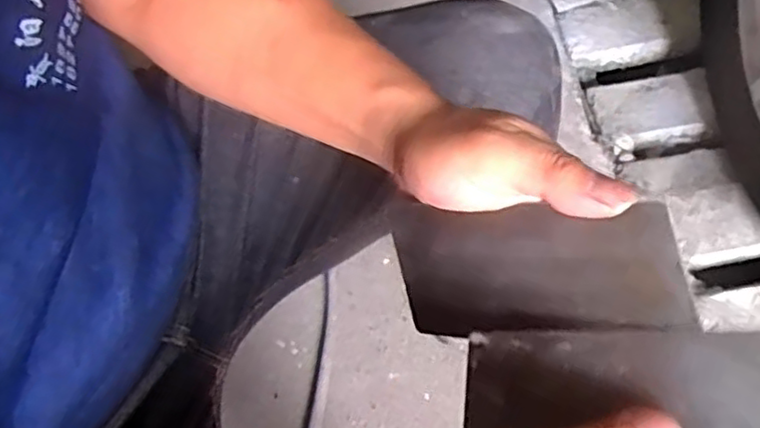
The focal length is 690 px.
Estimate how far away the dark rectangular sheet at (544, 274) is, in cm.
30.7
